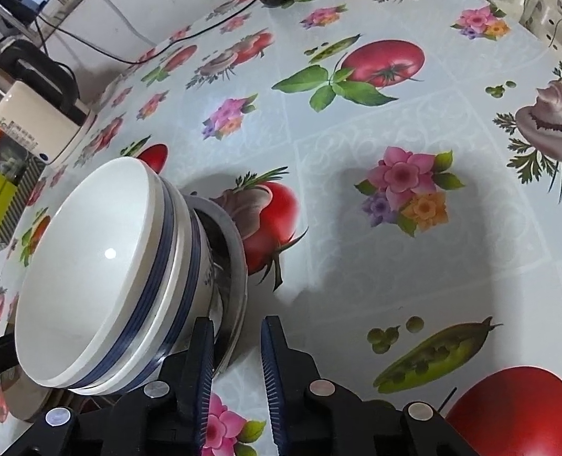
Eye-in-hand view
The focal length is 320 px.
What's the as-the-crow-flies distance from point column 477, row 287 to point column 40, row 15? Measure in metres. Around 0.896m
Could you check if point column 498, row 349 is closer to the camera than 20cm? Yes
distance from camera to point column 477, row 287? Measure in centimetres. Around 12.2cm
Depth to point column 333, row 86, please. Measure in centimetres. Around 23.0cm
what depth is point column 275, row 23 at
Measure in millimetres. Around 346mm
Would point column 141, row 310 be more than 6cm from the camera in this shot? Yes
